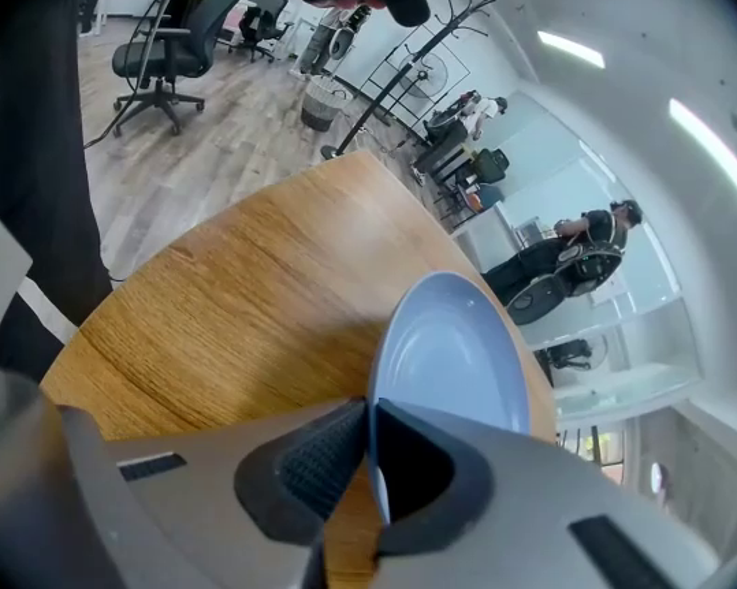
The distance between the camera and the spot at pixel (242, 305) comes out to 126 mm.
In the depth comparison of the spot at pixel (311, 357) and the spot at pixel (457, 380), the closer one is the spot at pixel (311, 357).
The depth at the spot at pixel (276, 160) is 1228 mm.
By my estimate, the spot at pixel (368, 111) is 1351 mm from the camera.
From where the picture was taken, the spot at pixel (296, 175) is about 203 mm away.
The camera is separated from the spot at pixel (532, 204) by 2387 mm.
